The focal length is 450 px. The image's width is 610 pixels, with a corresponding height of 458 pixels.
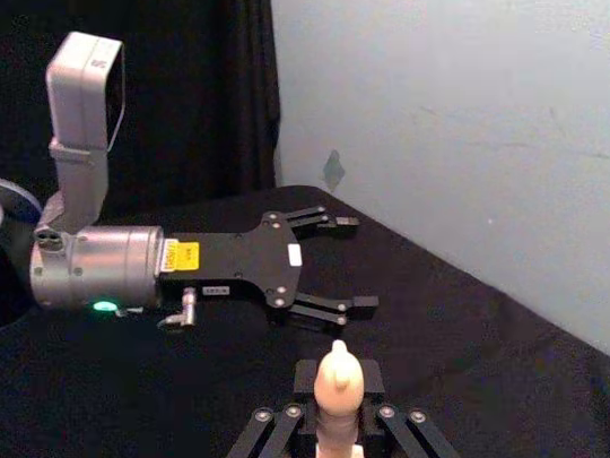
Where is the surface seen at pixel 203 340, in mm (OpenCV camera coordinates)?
(-99, 110, 438)

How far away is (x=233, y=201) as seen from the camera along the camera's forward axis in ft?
2.60

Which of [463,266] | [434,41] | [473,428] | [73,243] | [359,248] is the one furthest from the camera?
[359,248]

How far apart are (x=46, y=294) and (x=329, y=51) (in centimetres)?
58.0

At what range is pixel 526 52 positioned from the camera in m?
0.42

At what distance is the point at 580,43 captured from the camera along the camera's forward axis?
14.97 inches

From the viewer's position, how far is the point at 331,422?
142 millimetres

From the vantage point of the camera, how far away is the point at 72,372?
39.6 centimetres

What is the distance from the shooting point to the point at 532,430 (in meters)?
0.33

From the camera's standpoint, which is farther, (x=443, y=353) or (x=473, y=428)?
(x=443, y=353)

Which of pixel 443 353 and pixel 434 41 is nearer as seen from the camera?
pixel 443 353

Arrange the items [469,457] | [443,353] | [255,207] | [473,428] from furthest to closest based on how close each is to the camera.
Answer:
[255,207] → [443,353] → [473,428] → [469,457]

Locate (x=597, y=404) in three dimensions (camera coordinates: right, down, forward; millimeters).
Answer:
(239, 143, 353)

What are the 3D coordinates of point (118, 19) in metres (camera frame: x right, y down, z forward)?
(-0.322, -0.361, 0.772)

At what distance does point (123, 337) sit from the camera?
1.455ft

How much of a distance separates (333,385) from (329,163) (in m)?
0.68

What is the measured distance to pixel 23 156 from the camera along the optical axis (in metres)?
0.78

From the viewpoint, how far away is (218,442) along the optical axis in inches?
12.97

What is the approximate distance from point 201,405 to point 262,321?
121 millimetres

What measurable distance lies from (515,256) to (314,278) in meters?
0.23

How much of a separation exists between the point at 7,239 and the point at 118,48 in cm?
14.9

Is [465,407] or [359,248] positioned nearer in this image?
[465,407]

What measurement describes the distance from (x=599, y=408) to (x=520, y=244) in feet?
0.60
